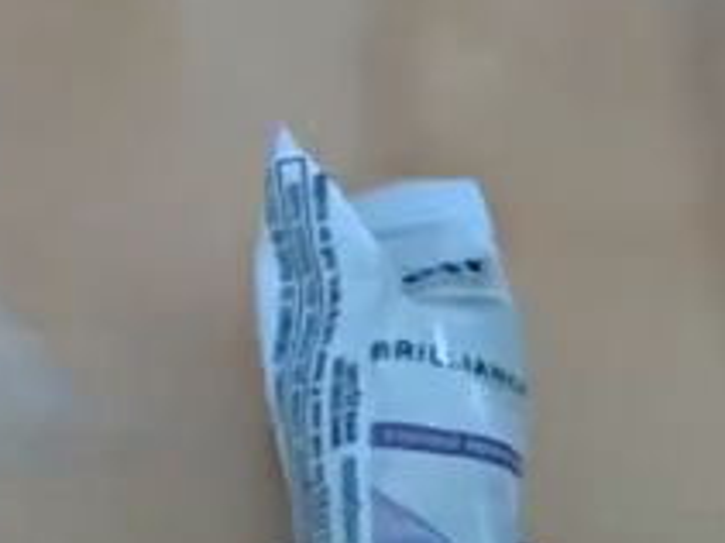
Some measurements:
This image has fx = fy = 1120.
Prompt: distance the point at 228,524 and the point at 541,472
Use centimeters. Just the number.
Response: 3.6

Prompt: Is it the case that the point at 671,94 lies farther from the camera than the point at 541,472? (Y/N)
Response: Y

Prompt: Estimate the distance that separates the point at 565,46 and the point at 671,366. Use centimeters. Just the number.
Response: 4.7

Prompt: The point at 228,524 — depth? Use centimeters. Just the number.
Response: 11.6

Prompt: Does the point at 565,46 lie beyond 6 cm of the camera? (Y/N)
Response: Y

Prompt: how far between the point at 67,180 and the point at 671,94
Use centimeters. Just the number.
Response: 8.0

Prompt: What's the range from the camera to the point at 67,180? Use centimeters. Just the number.
Response: 13.6

